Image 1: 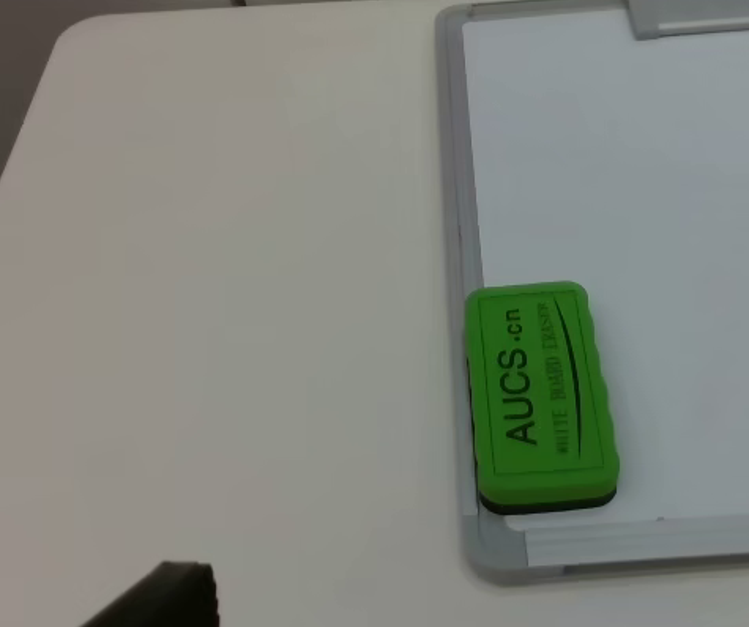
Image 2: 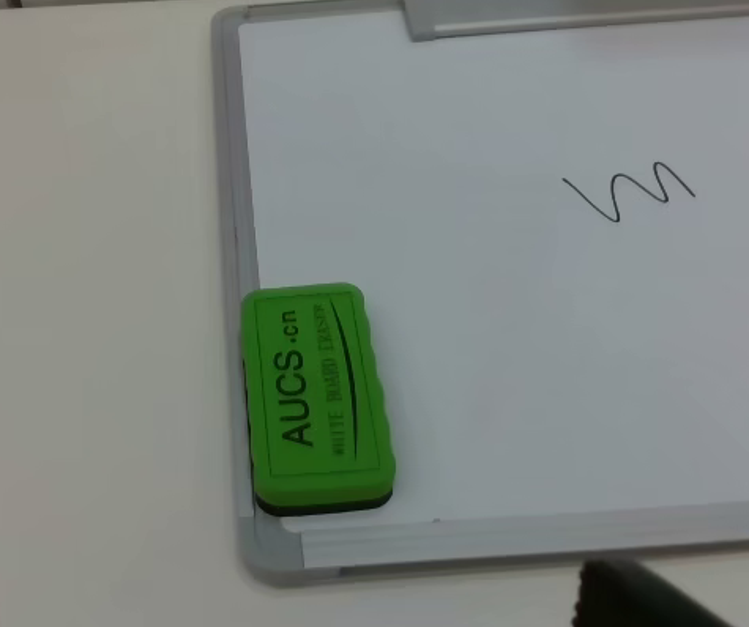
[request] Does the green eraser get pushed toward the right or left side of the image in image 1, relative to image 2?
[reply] Right
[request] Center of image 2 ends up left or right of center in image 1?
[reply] Right
